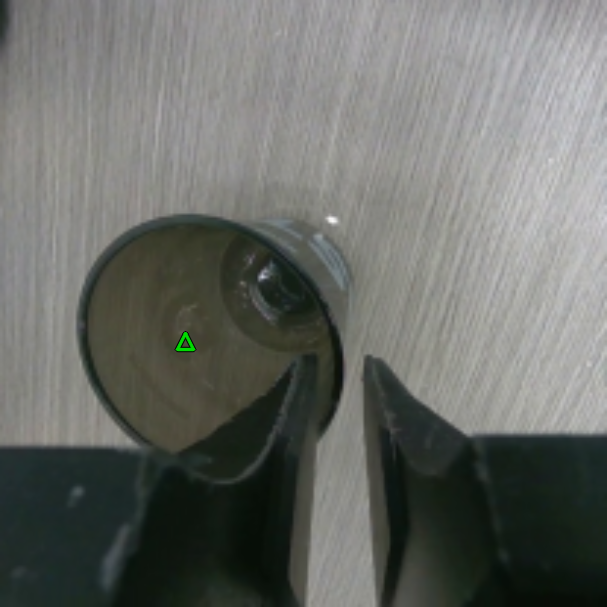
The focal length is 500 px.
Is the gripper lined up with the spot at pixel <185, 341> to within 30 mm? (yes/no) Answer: No
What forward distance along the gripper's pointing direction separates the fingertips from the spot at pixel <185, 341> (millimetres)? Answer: 34
